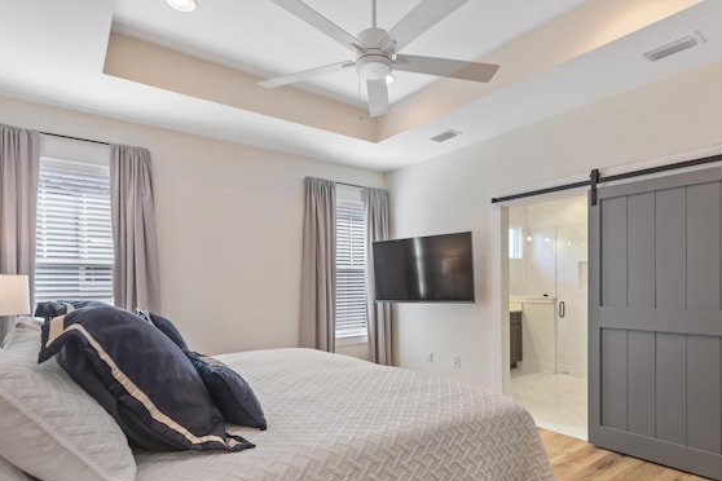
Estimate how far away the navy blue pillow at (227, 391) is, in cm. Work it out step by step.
Edge pixels: (187, 352), (265, 430)
Physical size ≈ 37.6 cm
Apparent size = √((265 − 187)² + (430 − 352)²) = 110 px
Focal length ≈ 410 px
Depth = focal length × physical size ÷ apparent size = 410 × 37.6 ÷ 110 = 140.1 cm
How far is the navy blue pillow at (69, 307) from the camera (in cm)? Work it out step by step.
Edge pixels: (34, 315), (105, 303)
Physical size ≈ 29.3 cm
Apparent size = √((105 − 34)² + (315 − 303)²) = 72 px
Depth = focal length × physical size ÷ apparent size = 410 × 29.3 ÷ 72 = 166.8 cm
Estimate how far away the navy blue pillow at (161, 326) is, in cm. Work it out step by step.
Edge pixels: (139, 309), (190, 350)
Physical size ≈ 31.2 cm
Apparent size = √((190 − 139)² + (350 − 309)²) = 65 px
Depth = focal length × physical size ÷ apparent size = 410 × 31.2 ÷ 65 = 196.8 cm
